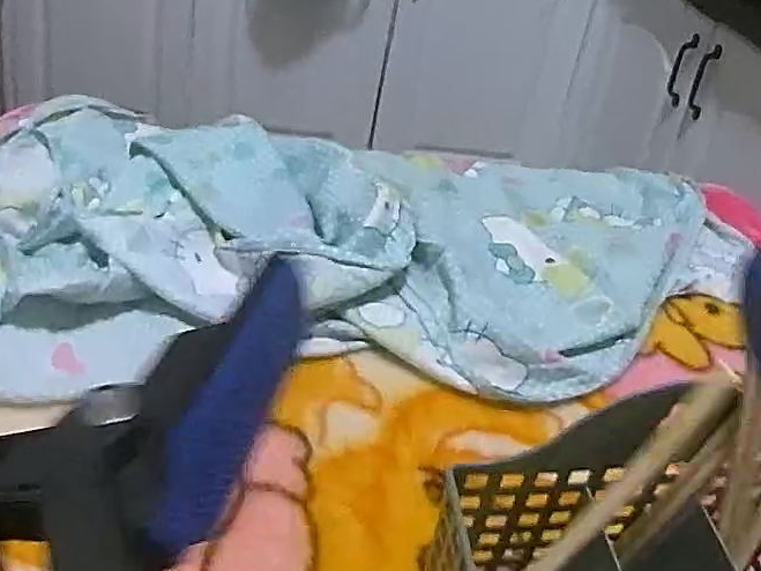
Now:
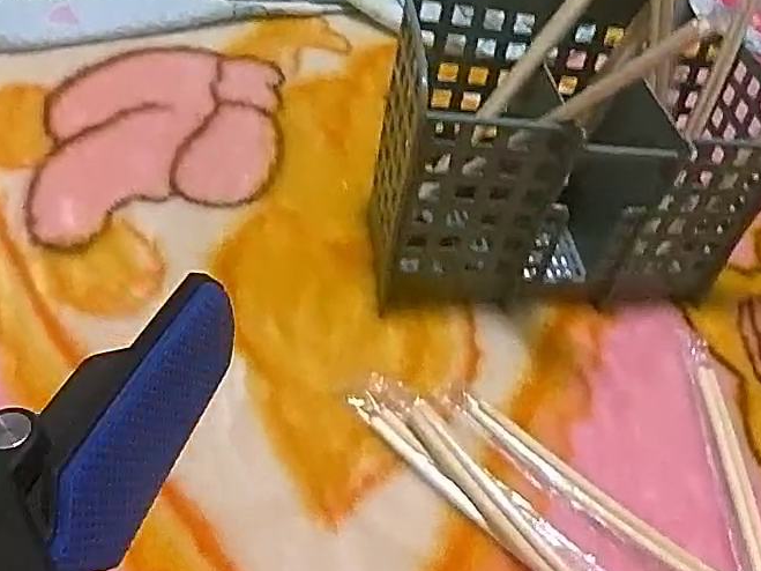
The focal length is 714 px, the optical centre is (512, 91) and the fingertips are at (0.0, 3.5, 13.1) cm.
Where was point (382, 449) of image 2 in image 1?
out of view
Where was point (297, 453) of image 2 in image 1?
out of view
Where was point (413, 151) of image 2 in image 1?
out of view
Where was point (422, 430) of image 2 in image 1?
out of view
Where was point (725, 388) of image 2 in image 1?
out of view
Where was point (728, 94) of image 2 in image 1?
out of view
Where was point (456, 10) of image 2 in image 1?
[504, 479]
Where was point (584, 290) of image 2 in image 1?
out of view
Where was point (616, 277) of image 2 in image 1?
out of view
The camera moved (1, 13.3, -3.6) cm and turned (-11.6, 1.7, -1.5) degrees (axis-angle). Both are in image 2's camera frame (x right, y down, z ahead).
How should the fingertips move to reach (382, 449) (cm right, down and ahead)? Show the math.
In image 1: out of view, so can't triangulate
Estimated depth ≈ 24.6 cm
Right of the camera ≈ -5.0 cm
Down from the camera ≈ 13.7 cm
From the fingertips = (right, down, depth) - fingertips = (-5.0, 13.7, 24.6) - (0.0, 3.5, 13.1) = (-5.0, 10.2, 11.5) cm
Between the fingers? no
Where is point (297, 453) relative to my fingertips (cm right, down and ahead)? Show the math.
In image 1: out of view, so can't triangulate
Estimated depth ≈ 23.3 cm
Right of the camera ≈ -8.0 cm
Down from the camera ≈ 13.5 cm
From the fingertips = (right, down, depth) - fingertips = (-8.0, 13.5, 23.3) - (0.0, 3.5, 13.1) = (-8.0, 10.0, 10.2) cm
Between the fingers? no
